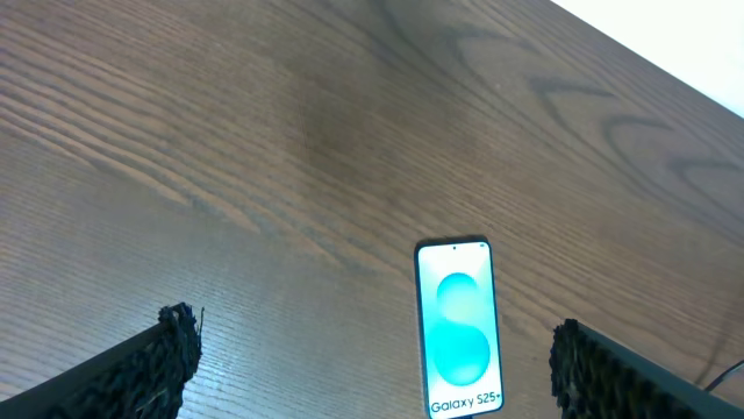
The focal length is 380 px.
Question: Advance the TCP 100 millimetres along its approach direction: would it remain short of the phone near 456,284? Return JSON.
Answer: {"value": true}

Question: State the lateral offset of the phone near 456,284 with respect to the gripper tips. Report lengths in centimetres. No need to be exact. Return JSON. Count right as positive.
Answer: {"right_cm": 8}

